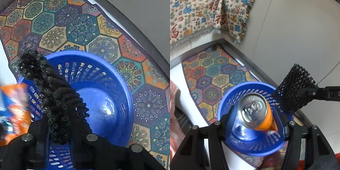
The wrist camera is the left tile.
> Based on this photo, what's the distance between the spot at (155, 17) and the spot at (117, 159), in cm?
Approx. 31.7 cm
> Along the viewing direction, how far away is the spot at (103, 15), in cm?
Approx. 54.3 cm
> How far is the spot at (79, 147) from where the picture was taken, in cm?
Approx. 7.6 cm
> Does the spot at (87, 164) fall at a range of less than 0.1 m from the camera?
Yes
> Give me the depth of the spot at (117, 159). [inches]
Approx. 2.8 in
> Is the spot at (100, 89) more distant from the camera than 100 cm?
No
